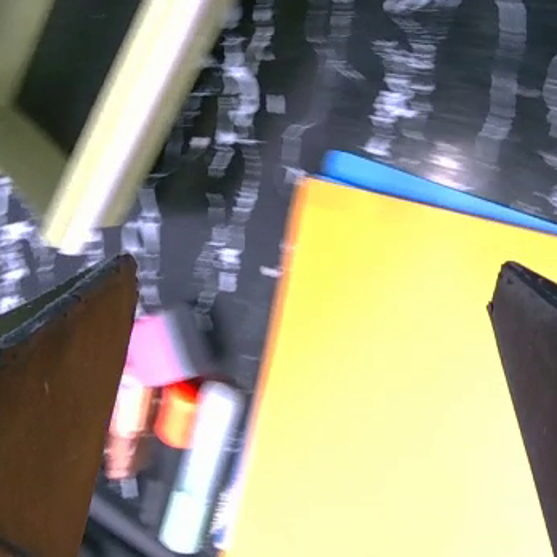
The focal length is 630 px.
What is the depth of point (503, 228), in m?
0.29
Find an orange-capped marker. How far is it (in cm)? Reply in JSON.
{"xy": [175, 421], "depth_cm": 38.8}
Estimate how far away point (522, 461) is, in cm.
28.1
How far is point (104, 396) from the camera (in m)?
0.13
